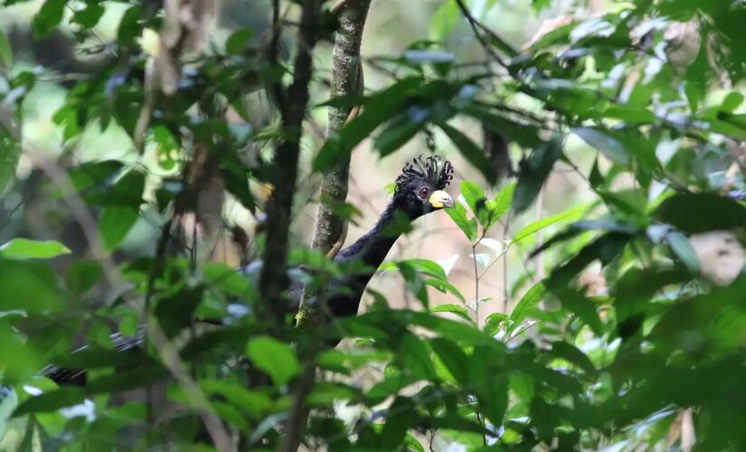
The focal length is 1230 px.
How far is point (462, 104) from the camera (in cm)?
134.4
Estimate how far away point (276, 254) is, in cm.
137.1
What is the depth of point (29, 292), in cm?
129.1
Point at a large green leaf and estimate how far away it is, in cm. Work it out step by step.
Pixel: (547, 223)
Endpoints: (510, 241), (585, 208)
Size in pixels = √((585 − 510)² + (241 − 208)²) = 82 px
Physical size ≈ 12.0 cm
Depth = focal length × physical size ÷ size in pixels = 1230 × 12.0 ÷ 82 = 180.0 cm
